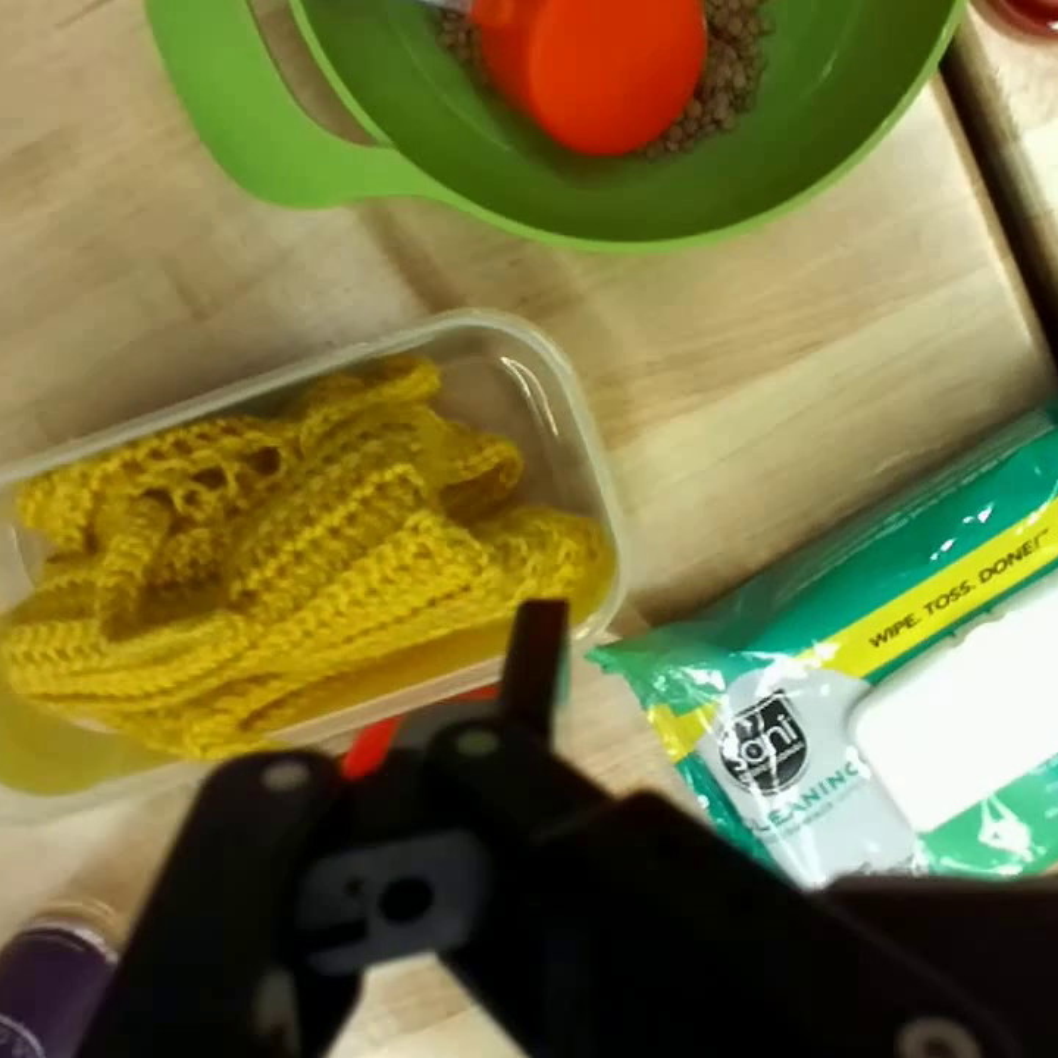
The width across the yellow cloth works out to 9.7 centimeters.
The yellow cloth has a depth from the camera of 29.9 centimeters.
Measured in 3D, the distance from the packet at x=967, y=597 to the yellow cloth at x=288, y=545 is 21.4 centimeters.
